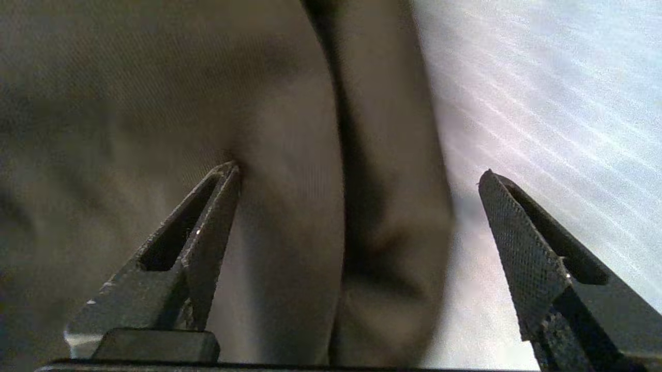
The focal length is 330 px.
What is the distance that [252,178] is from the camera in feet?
0.327

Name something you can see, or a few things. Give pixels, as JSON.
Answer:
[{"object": "garment", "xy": [289, 155]}]
